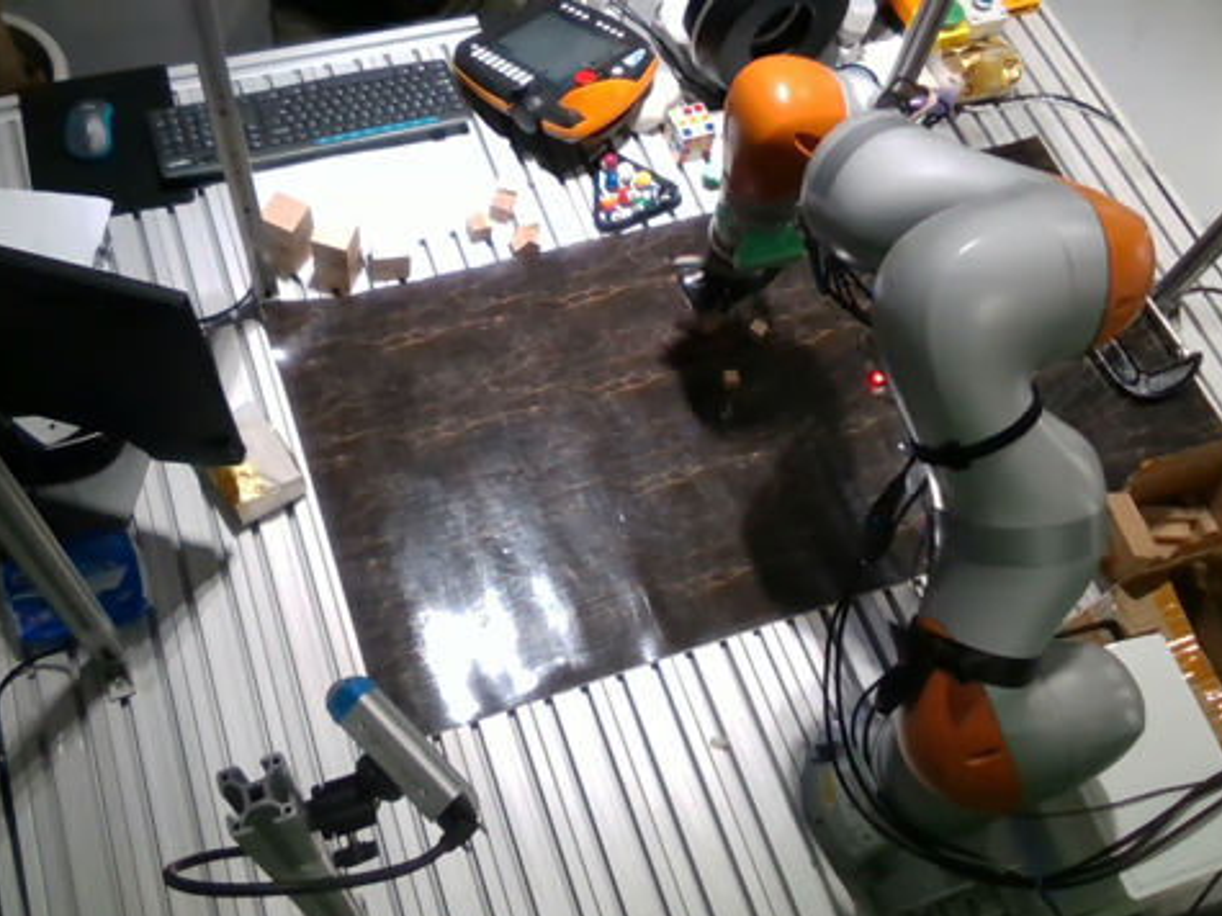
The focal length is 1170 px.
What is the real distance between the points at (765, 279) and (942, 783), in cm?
72.8
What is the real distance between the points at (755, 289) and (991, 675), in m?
0.702
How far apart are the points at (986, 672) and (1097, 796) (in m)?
0.161
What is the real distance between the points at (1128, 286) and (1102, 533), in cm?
19.8
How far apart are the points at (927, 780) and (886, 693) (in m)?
0.082
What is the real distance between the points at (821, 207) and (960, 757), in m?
0.487
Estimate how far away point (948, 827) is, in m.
0.983
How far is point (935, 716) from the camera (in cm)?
95.8
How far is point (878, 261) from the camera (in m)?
1.021
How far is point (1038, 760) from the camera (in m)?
0.947
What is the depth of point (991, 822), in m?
0.971
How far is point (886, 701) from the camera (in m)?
1.014
